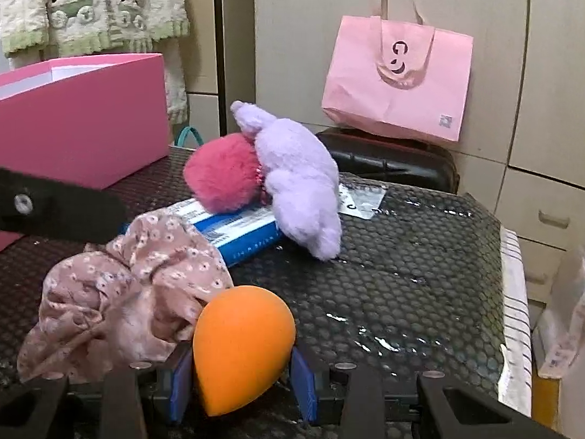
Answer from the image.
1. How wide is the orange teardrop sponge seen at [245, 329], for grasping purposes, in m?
0.036 metres.
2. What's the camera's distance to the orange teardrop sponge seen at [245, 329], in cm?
13.1 centimetres.
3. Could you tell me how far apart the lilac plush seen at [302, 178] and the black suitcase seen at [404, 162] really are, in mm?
627 millimetres.
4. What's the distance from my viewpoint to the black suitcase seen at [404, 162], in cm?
77.1 centimetres.
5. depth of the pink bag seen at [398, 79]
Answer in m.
0.756 metres.
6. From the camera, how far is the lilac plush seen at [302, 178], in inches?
9.6 inches.
